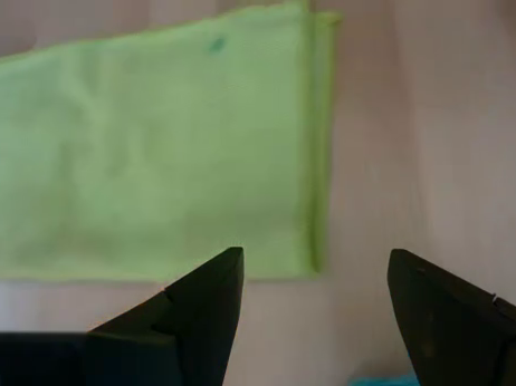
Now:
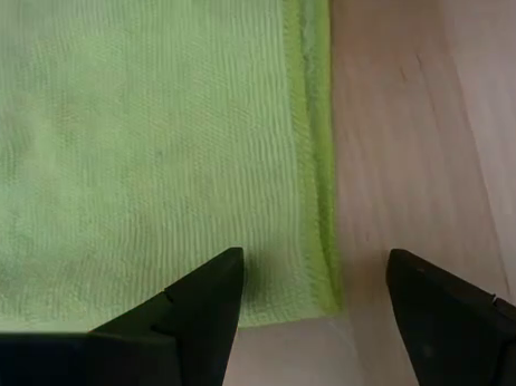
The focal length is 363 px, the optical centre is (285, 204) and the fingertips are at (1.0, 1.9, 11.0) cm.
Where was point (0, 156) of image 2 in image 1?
[107, 162]
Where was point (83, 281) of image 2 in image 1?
[155, 246]
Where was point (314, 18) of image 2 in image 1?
[320, 85]
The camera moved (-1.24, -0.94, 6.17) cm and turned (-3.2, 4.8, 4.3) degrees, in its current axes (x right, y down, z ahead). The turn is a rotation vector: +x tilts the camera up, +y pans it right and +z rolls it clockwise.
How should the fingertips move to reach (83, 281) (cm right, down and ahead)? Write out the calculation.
Same point in image 1: (155, 246)
Lens distortion: small
With the camera's turn undone = (155, 246) rotated by (3.2, -4.8, -4.3) degrees = (123, 238)
Parallax in y = 238 − 281 = -43 px
Pixels from centre = 238 − 204 = 34 px
Depth = (focal length × move down − pixels from centre × move ahead) ÷ parallax = (363 × (-0.94) − 34 × 6.17) ÷ (-43) = (-341.22 − 209.78) ÷ (-43) = -551 ÷ (-43) = 12.8 cm
Right of the camera = (x − centre x) × depth ÷ focal length = (83 − 285) × 12.8 ÷ 363 = -7.1 cm
Down from the camera = (y − centre y) × depth ÷ focal length = (281 − 204) × 12.8 ÷ 363 = 2.7 cm
Offset = (right, down, depth) − fingertips = (-7.1, 2.7, 12.8) − (1.0, 1.9, 11.0) = (-8.1, 0.8, 1.8) cm
Is that point where the fingertips would close? no
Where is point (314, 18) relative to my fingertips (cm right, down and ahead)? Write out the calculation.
Same point in image 1: (320, 85)
Lens distortion: small
With the camera's turn undone = (320, 85) rotated by (3.2, -4.8, -4.3) degrees = (280, 61)
Parallax in y = 61 − 18 = 43 px
Pixels from centre = 61 − 204 = -143 px
Depth = (focal length × move down − pixels from centre × move ahead) ÷ parallax = (363 × (-0.94) − (-143) × 6.17) ÷ 43 = (-341.22 − (-882.31)) ÷ 43 = 541.09 ÷ 43 = 12.6 cm
Right of the camera = (x − centre x) × depth ÷ focal length = (314 − 285) × 12.6 ÷ 363 = 1.0 cm
Down from the camera = (y − centre y) × depth ÷ focal length = (18 − 204) × 12.6 ÷ 363 = -6.5 cm
Offset = (right, down, depth) − fingertips = (1.0, -6.5, 12.6) − (1.0, 1.9, 11.0) = (0.0, -8.4, 1.6) cm
Is that point where the fingertips would close? no
